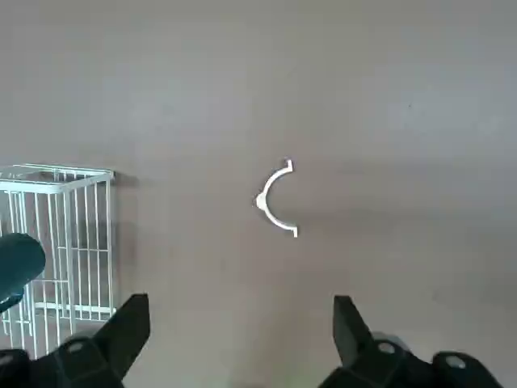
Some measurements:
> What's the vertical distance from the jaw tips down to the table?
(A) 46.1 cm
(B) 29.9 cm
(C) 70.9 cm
A
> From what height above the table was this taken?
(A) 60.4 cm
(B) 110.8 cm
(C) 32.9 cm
A
